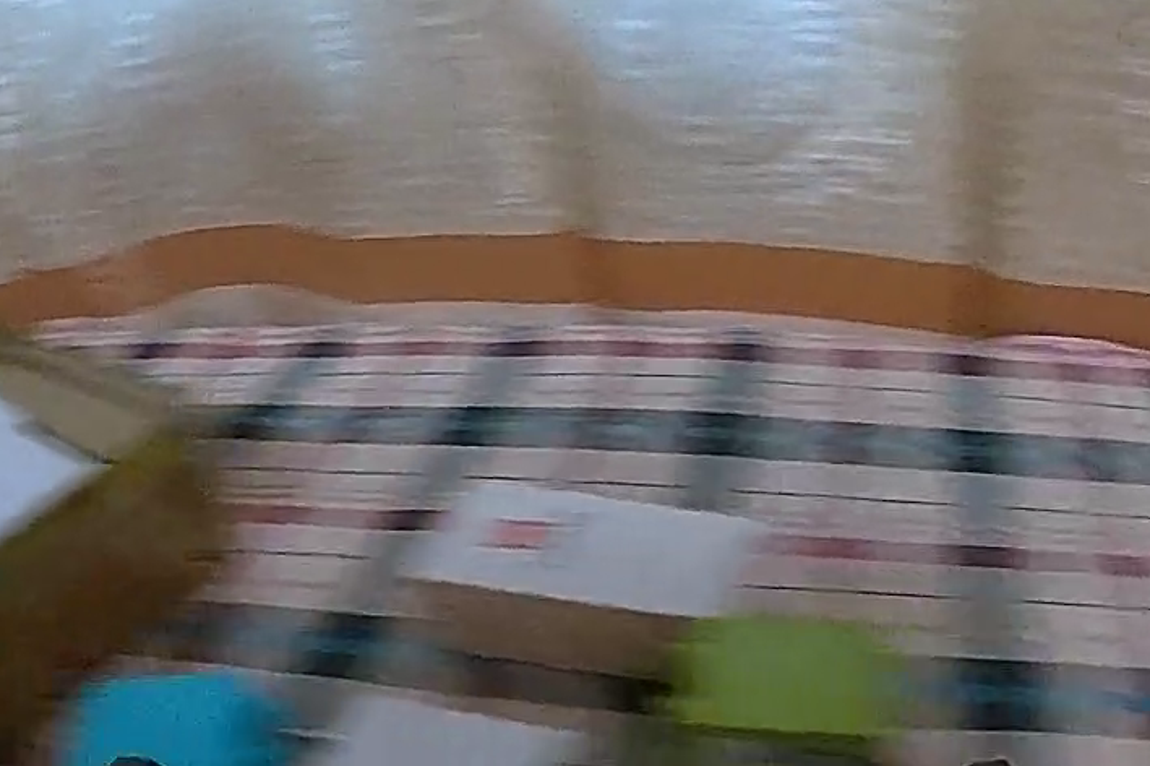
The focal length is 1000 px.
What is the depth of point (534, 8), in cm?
32.7
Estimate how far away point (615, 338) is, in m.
0.379
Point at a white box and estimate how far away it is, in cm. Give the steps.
Pixel: (566, 578)
Edges: (413, 555), (732, 603)
Size in pixels = sqrt((732 - 413)^2 + (603 - 555)^2) = 323 px
Actual size: about 7.8 cm
Depth = focal length * actual size / size in pixels = 1000 * 7.8 / 323 = 24.1 cm
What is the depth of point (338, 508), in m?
0.307
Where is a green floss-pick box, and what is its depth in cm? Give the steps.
Pixel: (784, 710)
Edges: (672, 719), (892, 719)
Size in pixels = 892 - 672 = 220 px
Actual size: about 4.3 cm
Depth = focal length * actual size / size in pixels = 1000 * 4.3 / 220 = 19.5 cm
